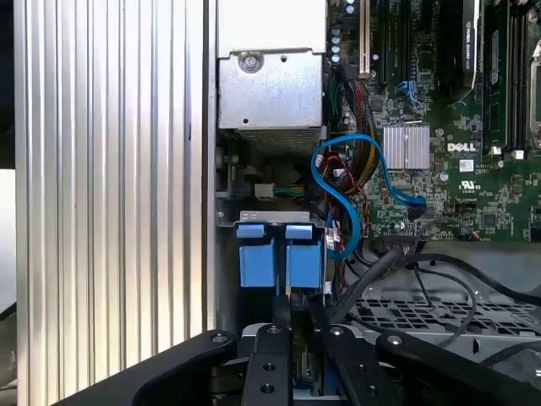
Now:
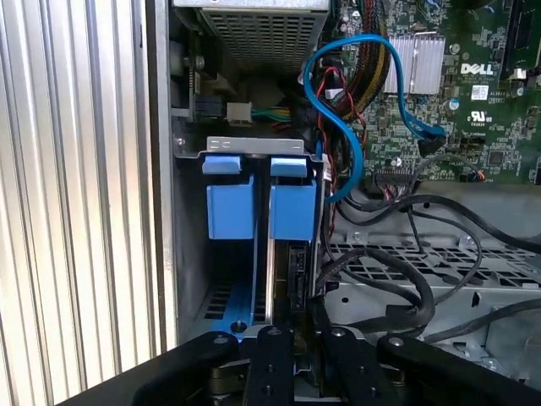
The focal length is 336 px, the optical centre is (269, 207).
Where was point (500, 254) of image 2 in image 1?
[508, 308]
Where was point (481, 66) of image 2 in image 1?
[464, 144]
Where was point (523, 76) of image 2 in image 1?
[499, 152]
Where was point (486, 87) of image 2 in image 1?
[471, 161]
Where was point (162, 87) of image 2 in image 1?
[210, 179]
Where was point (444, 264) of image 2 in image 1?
[449, 315]
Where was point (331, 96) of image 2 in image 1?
[338, 174]
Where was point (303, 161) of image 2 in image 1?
[310, 227]
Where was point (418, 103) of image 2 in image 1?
[414, 176]
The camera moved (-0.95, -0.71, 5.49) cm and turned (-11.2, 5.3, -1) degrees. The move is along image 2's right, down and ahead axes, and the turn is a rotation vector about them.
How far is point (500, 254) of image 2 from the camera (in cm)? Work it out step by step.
Match in image 1: (508, 308)
Lens distortion: small
Corrected for the turn = (508, 308) rotated by (11.2, -5.3, 1) degrees = (455, 239)
Shift in x = 455 - 500 = -45 px
Pixels from centre = 455 - 269 = 186 px
Depth = (focal length * move right - pixels from centre * move ahead) / shift = (336 * (-0.95) - 186 * 5.49) / (-45) = (-319.2 - 1021.14) / (-45) = -1340.34 / (-45) = 29.8 cm
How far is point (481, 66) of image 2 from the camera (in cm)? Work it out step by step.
Match in image 1: (464, 144)
Lens distortion: small
Corrected for the turn = (464, 144) rotated by (11.2, -5.3, 1) degrees = (435, 81)
Shift in x = 435 - 481 = -46 px
Pixels from centre = 435 - 269 = 166 px
Depth = (focal length * move right - pixels from centre * move ahead) / shift = (336 * (-0.95) - 166 * 5.49) / (-46) = (-319.2 - 911.34) / (-46) = -1230.54 / (-46) = 26.8 cm
